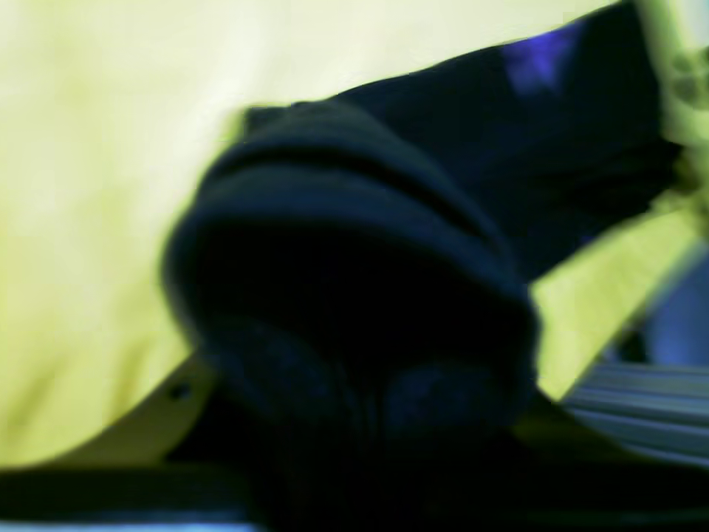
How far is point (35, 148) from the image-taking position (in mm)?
158

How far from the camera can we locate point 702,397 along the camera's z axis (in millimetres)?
305

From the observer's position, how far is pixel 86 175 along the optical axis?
0.166 metres

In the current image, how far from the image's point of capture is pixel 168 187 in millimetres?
181

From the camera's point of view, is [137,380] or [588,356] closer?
[137,380]

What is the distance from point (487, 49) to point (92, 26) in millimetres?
245

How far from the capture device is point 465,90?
0.273 meters

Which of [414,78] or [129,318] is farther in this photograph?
[414,78]

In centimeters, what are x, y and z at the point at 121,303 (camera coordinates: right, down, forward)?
(-9.9, 1.6, 16.8)

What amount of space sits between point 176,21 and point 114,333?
14.8 centimetres

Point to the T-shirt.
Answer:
(354, 297)

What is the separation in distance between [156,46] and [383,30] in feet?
0.444

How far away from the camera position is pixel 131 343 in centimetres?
16.8

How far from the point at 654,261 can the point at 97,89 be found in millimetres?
446

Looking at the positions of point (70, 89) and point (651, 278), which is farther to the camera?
point (651, 278)

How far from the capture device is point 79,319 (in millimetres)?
160

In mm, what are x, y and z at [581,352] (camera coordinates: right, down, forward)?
(173, 66, 307)

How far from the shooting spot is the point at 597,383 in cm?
35.5
